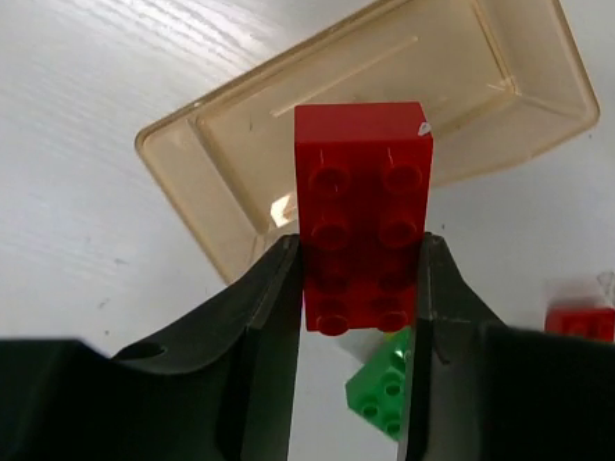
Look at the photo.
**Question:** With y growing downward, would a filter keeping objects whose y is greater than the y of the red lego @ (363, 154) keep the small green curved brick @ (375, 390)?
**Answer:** yes

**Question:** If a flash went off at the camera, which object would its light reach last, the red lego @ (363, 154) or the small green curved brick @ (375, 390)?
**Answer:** the small green curved brick

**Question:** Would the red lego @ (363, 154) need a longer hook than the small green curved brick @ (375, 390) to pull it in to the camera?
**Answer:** no

